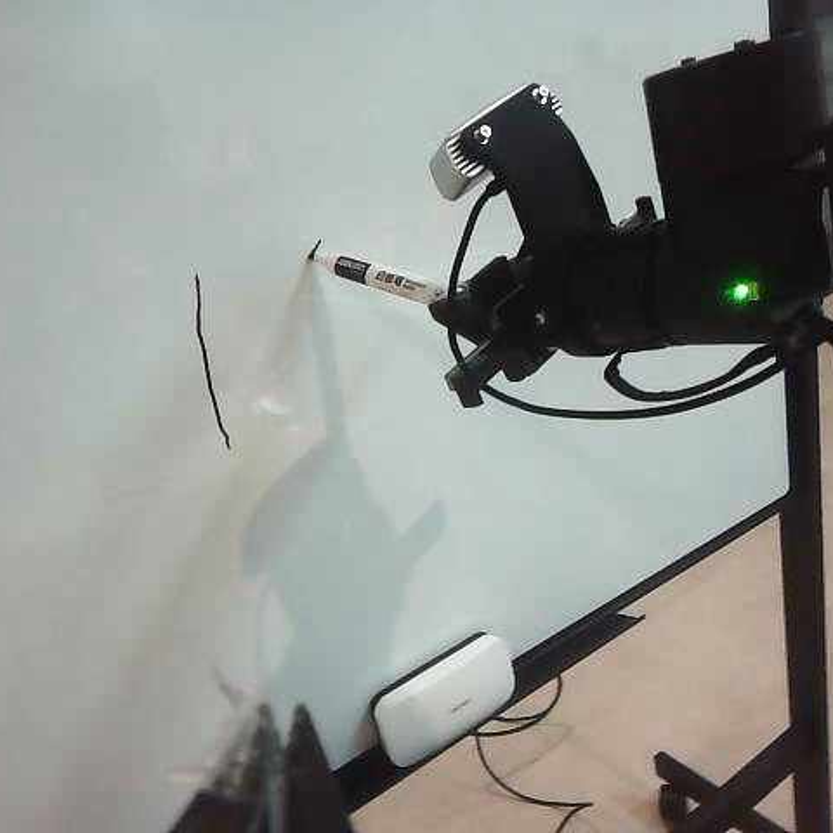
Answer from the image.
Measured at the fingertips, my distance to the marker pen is 40.7 cm.
